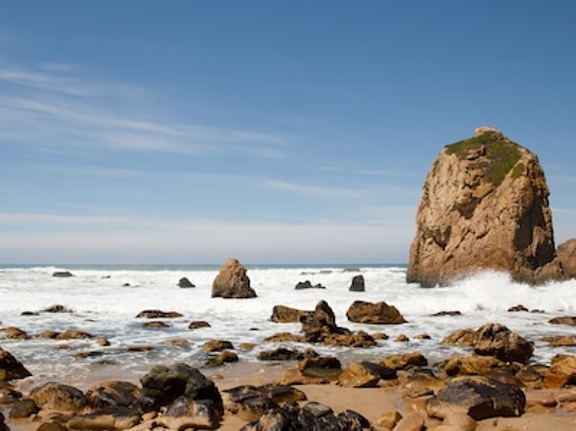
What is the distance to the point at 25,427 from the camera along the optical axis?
8.04 metres

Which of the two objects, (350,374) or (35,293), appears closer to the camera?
(350,374)

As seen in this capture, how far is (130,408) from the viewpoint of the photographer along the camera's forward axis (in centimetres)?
893

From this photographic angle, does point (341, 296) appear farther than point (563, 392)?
Yes

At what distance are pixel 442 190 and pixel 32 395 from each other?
46654 millimetres

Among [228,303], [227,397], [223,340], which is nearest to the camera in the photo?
[227,397]

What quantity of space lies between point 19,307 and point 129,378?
18987mm

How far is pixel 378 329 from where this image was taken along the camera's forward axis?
843 inches

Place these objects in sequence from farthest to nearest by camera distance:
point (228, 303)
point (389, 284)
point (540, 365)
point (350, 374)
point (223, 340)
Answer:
point (389, 284)
point (228, 303)
point (223, 340)
point (540, 365)
point (350, 374)

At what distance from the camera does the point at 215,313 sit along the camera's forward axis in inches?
1040

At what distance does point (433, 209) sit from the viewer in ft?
170

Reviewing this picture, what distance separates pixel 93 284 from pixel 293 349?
38705 mm

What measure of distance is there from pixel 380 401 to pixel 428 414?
4.48 ft

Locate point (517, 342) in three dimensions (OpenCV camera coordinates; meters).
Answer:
(6.12, 3.44, 15.29)

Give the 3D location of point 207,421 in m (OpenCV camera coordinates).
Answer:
(-1.23, 3.14, 8.07)

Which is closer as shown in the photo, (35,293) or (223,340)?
(223,340)

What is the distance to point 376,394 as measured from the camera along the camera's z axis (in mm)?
11053

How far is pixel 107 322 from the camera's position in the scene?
22.6m

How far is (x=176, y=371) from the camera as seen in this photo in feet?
33.1

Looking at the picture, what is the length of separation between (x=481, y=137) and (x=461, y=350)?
133ft

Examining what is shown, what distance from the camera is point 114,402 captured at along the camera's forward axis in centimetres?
926

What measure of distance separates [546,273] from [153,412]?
41.3 m

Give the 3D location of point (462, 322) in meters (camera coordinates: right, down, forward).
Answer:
(7.23, 4.50, 23.53)
